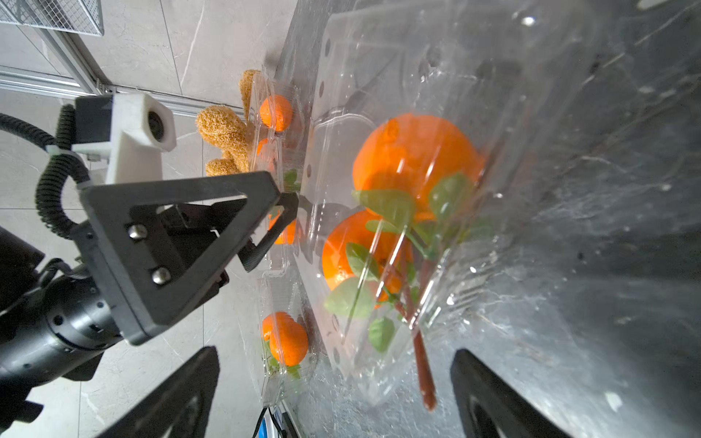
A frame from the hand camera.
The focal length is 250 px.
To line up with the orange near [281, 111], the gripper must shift left.
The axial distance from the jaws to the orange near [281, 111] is 391 millimetres.
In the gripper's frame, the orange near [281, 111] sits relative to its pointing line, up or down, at 54 millimetres up.
